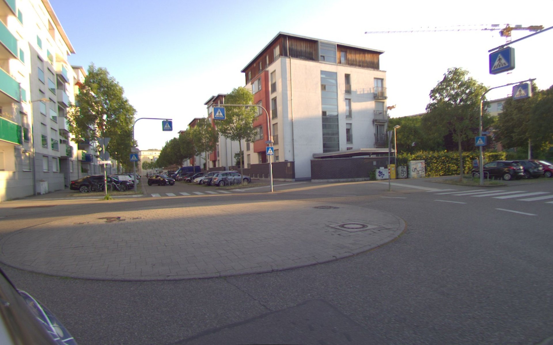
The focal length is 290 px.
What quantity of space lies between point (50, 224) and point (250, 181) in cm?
2265

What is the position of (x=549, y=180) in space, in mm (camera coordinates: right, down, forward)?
(19733, 610, 20415)

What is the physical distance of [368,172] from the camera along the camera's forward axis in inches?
962

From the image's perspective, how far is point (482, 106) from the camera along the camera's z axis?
20.5 m

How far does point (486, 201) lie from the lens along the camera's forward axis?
11328 millimetres

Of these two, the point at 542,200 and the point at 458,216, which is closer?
the point at 458,216

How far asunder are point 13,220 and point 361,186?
714 inches

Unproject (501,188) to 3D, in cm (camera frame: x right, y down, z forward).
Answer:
(1316, 96, 1648)

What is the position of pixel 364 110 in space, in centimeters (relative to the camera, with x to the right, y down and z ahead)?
(1090, -704, 3396)

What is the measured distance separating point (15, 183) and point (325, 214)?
21.3m

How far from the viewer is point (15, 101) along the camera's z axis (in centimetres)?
1853

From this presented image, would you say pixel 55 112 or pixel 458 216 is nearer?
pixel 458 216

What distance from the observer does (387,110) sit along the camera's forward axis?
3544cm

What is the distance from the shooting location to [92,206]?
47.1ft

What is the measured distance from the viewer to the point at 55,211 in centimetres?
1278

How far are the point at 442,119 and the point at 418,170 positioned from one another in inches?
256

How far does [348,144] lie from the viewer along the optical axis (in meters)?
32.9

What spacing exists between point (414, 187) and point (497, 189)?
4.24m

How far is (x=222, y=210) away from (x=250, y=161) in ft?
92.7

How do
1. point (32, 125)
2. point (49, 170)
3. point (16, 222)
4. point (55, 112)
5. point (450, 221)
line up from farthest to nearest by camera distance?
1. point (55, 112)
2. point (49, 170)
3. point (32, 125)
4. point (16, 222)
5. point (450, 221)

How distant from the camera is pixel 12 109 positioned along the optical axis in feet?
62.8

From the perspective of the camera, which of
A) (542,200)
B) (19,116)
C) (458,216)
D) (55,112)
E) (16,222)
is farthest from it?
(55,112)

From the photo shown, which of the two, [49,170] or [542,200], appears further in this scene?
[49,170]
